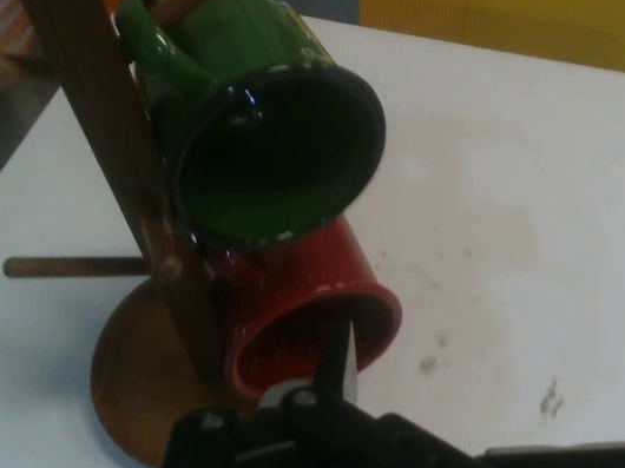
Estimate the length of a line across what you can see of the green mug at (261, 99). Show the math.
Physical size ≈ 7.6 cm
Endpoints: (153, 133), (351, 72)
Size in pixels = √((351 − 153)² + (133 − 72)²) = 207 px
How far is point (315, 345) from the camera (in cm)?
42.2
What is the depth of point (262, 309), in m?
0.34
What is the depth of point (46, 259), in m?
0.31
